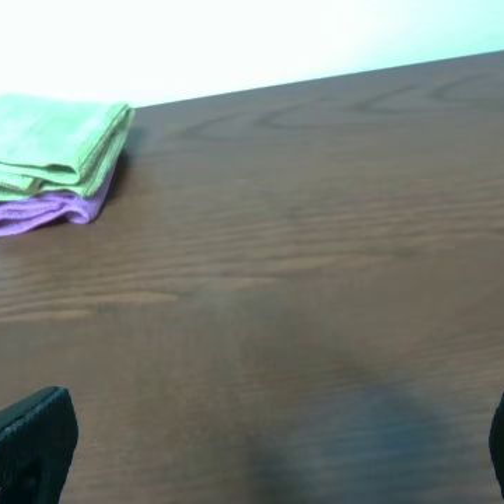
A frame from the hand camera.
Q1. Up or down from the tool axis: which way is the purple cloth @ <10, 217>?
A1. Down.

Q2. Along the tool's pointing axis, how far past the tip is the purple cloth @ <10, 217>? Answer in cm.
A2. 30.2 centimetres.

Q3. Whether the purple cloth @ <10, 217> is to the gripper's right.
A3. No.

